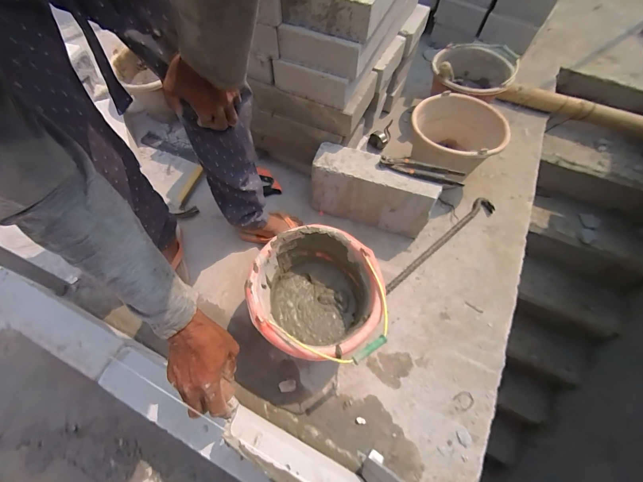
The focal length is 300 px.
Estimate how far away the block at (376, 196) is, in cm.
88.3
